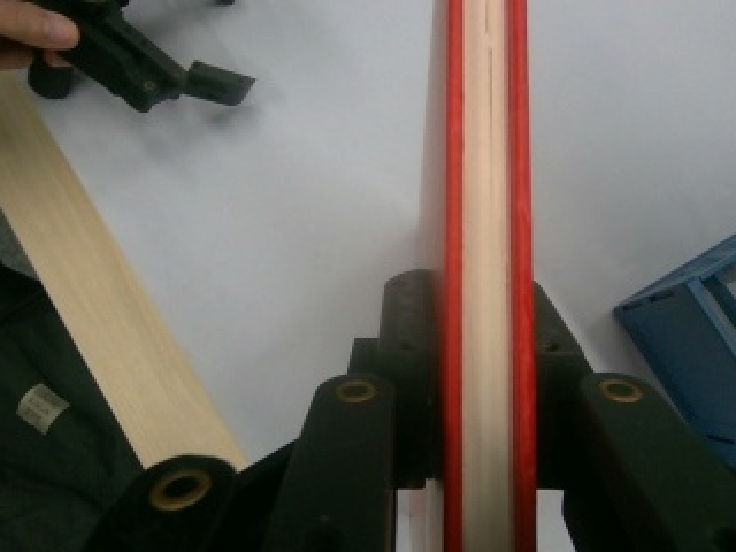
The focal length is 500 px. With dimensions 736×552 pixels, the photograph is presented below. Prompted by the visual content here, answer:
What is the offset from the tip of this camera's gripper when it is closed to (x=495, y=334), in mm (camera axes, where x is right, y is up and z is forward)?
(-1, -1, -44)

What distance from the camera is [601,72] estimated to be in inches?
12.64

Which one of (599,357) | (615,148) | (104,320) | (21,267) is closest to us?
(599,357)

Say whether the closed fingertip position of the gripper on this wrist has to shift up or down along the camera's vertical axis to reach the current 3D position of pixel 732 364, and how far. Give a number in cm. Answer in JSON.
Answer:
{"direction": "down", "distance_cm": 3.2}

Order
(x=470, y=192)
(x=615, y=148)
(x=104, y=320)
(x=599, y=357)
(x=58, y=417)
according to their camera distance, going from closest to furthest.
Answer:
(x=470, y=192) < (x=599, y=357) < (x=615, y=148) < (x=104, y=320) < (x=58, y=417)

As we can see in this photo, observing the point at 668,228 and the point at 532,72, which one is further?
the point at 532,72

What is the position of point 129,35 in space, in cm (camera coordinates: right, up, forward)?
(-13.2, 13.4, 29.0)

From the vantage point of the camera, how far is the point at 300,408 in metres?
0.31

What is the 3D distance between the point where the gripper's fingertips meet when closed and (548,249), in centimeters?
21.6

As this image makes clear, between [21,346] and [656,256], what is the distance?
0.51 meters

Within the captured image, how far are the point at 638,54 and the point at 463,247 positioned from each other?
336mm

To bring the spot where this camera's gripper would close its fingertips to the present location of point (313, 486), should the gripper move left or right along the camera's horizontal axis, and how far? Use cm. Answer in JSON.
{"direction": "left", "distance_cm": 2.4}

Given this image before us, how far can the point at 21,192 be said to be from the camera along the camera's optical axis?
0.38 metres

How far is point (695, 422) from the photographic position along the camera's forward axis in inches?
10.36

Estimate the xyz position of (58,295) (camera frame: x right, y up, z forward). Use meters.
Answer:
(-0.212, -0.014, 0.363)

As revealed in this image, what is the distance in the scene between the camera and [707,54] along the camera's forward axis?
0.32 metres

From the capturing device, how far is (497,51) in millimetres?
72

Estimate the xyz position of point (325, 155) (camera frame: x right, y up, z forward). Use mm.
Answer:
(-27, 80, 334)

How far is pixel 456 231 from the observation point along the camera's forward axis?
0.07 metres

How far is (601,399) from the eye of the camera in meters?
0.07

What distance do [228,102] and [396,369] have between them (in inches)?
11.62

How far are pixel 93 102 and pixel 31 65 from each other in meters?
0.04

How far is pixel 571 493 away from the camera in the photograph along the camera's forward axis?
0.07 metres

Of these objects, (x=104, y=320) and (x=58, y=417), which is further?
(x=58, y=417)

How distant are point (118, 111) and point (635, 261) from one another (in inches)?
14.08

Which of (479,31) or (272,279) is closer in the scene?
(479,31)

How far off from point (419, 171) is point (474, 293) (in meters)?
0.27
